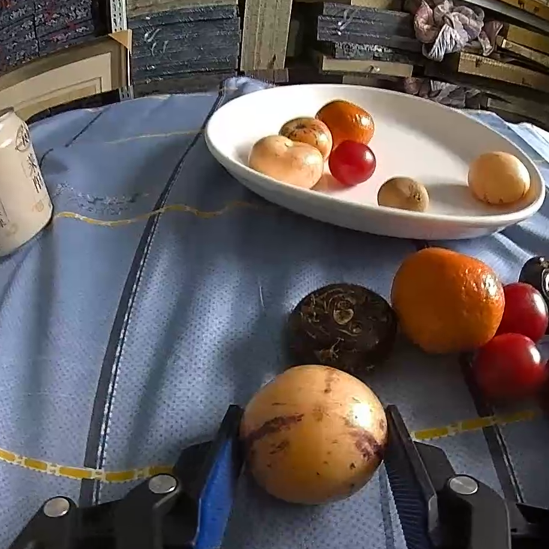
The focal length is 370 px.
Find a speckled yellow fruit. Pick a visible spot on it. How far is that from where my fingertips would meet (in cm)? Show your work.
Where the fingertips would meet: at (313, 416), depth ~ 13.1 cm
Speckled yellow fruit: at (313, 435), depth ~ 9.5 cm
Forward = object depth - fingertip depth = 9.5 - 13.1 = -3.6 cm
Right of the fingertips ~ 0.0 cm
Down from the fingertips ~ -0.4 cm
Straight-line distance = sqrt(forward**2 + right**2 + down**2) = sqrt((-3.6)**2 + 0.0**2 + (-0.4)**2) = 3.6 cm
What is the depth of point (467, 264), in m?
0.13
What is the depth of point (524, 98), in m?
1.15
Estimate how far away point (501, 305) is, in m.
0.14
